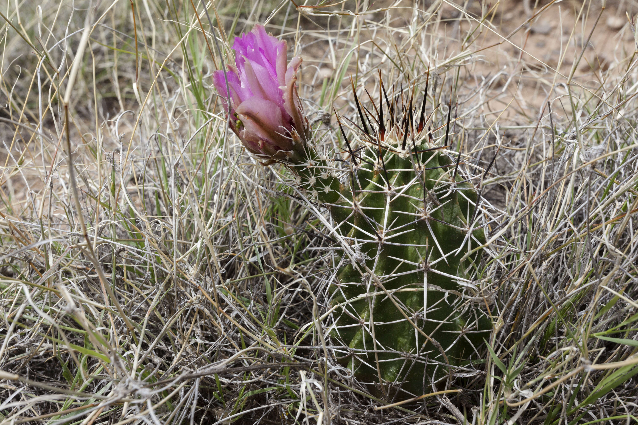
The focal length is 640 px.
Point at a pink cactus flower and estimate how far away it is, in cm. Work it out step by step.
Pixel: (264, 97)
Edge pixels: (247, 32), (283, 161)
Span in pixels = √((283 − 247)² + (161 − 32)²) = 134 px
Actual span ≈ 6.0 cm
Depth = focal length × actual span ÷ span in pixels = 640 × 6.0 ÷ 134 = 28.7 cm
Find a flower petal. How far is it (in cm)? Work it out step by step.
Pixel: (264, 122)
Edge pixels: (244, 101), (290, 148)
Span in pixels = √((290 − 244)² + (148 − 101)²) = 66 px
Actual span ≈ 3.0 cm
Depth = focal length × actual span ÷ span in pixels = 640 × 3.0 ÷ 66 = 29.1 cm
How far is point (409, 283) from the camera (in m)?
0.309
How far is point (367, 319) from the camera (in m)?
0.319
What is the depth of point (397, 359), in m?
0.314
